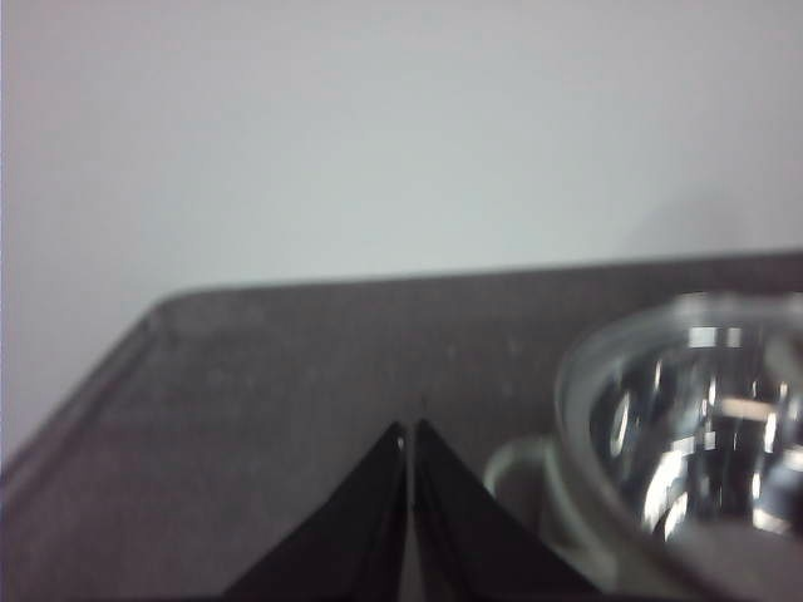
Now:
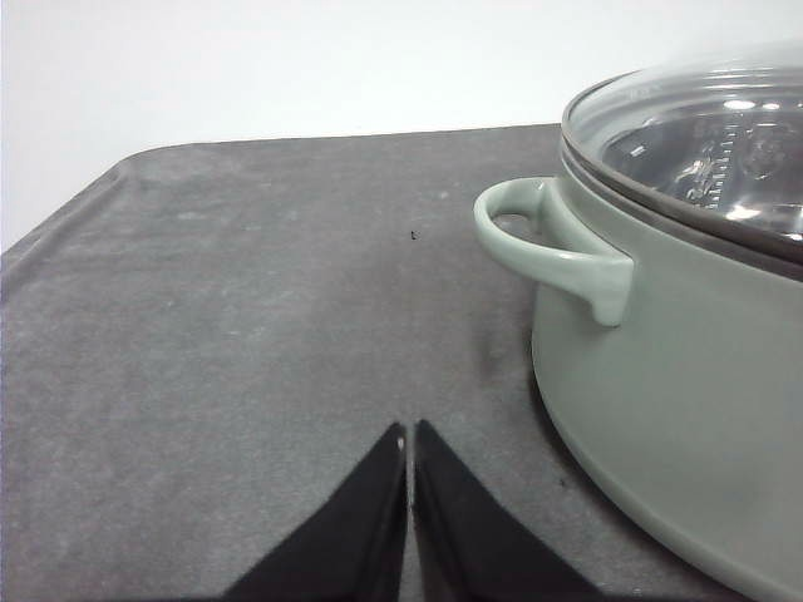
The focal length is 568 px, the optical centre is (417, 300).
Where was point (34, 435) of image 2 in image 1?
out of view
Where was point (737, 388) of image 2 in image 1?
out of view
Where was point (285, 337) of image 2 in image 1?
hidden
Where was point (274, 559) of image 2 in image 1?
on the gripper
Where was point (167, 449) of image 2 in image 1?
out of view
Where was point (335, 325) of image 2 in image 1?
hidden
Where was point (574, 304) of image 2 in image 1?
hidden
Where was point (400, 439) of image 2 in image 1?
on the gripper
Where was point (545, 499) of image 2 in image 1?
out of view
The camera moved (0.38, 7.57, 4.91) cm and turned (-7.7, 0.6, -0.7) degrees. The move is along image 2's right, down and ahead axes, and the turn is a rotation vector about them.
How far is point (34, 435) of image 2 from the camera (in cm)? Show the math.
Same point in image 1: out of view, so can't triangulate
Depth by eye ≈ 30.3 cm
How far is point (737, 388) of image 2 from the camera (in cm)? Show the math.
Same point in image 1: out of view, so can't triangulate
Depth by eye ≈ 16.0 cm
